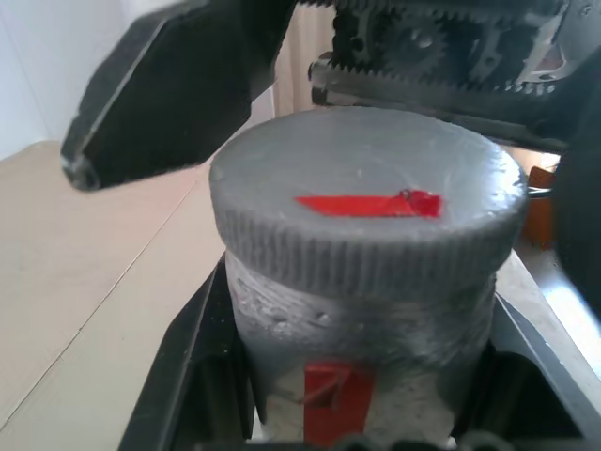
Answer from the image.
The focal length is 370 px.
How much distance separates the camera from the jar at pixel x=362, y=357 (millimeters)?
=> 56 mm.
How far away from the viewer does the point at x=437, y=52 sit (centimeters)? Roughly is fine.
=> 9 cm.
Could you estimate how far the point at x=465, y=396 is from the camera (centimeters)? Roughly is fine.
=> 7 cm.
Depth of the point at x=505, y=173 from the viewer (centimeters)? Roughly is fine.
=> 6 cm.
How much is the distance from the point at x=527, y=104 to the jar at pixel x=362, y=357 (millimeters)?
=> 68 mm.
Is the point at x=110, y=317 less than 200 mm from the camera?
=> No.
